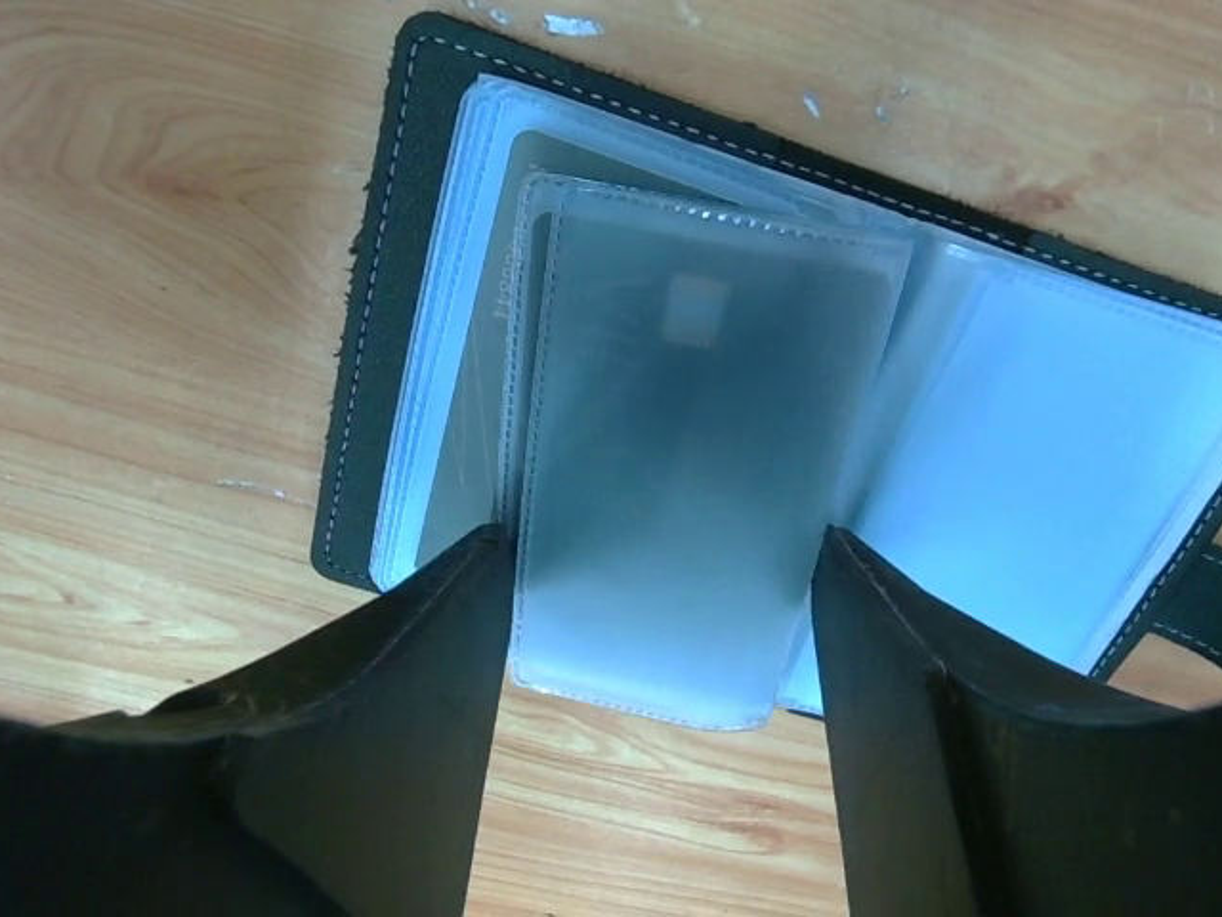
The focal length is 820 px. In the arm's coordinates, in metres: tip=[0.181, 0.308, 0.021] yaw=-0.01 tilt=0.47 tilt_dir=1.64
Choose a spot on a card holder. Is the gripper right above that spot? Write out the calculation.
Card holder: at (1033, 323)
Where the gripper would land: (625, 553)
Error right in the picture ~ 0.067 m
Error up in the picture ~ 0.043 m
Picture right, in the arm's axes = (cos(yaw), sin(yaw)) = (cos(-0.01), sin(-0.01)) = (1.000, -0.010)
Picture up, in the arm's axes = (-sin(yaw), cos(yaw)) = (0.010, 1.000)
Move = error right * picture right + error up * picture up = 0.067 * (1.000, -0.010) + 0.043 * (0.010, 1.000) = (0.067, 0.042) m
Target = tip + move = (0.181, 0.308) + (0.067, 0.042) = (0.248, 0.350) m
Length of the move = sqrt(0.067**2 + 0.042**2) = 0.079 m
Lined up (within 0.02 m)? 0.079 >= 0.02, so no
